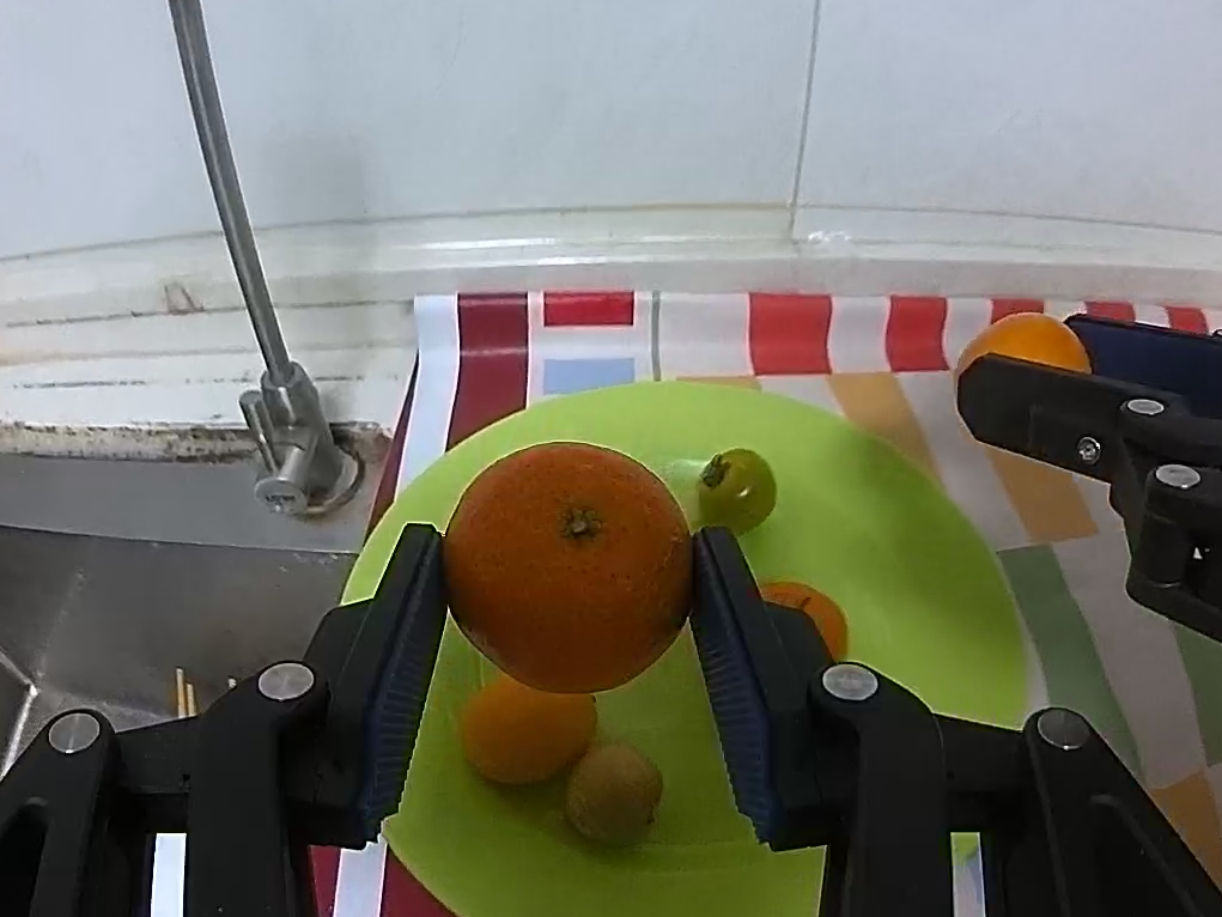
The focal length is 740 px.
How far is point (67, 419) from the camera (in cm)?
32.1
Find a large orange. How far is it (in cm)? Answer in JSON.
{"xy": [564, 546], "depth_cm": 10.0}
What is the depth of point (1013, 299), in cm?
34.2
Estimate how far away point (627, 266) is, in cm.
33.2
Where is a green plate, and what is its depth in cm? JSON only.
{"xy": [691, 908], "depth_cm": 14.8}
